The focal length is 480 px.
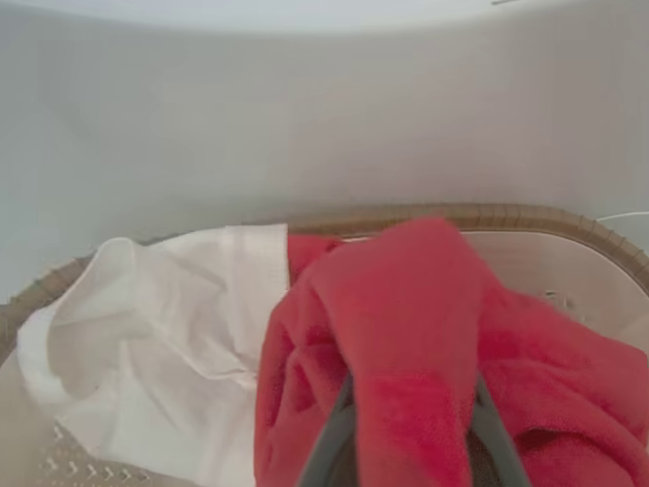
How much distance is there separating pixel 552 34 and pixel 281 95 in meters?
0.080

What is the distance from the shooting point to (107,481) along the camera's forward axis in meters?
0.256

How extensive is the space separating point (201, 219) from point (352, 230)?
0.064m

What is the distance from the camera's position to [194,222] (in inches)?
8.56

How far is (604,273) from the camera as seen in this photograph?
0.198 m

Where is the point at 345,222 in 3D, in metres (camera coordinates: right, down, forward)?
(0.009, -0.009, 0.208)

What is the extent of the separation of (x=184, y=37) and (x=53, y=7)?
3.3 cm

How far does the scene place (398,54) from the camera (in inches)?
5.38

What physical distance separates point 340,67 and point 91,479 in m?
0.231

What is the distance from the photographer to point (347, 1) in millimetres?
135

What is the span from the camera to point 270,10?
139 mm

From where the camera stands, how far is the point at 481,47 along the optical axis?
13.1 centimetres

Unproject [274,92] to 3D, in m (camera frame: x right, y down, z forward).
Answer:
(-0.014, -0.045, 0.148)

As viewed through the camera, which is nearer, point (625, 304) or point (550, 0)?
point (550, 0)

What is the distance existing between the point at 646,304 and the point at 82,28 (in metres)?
0.222

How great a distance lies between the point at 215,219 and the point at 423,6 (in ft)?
0.410

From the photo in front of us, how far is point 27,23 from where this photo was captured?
0.463 feet

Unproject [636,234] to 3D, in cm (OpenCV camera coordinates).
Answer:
(16.9, -0.5, 23.6)

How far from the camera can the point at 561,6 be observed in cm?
11.9
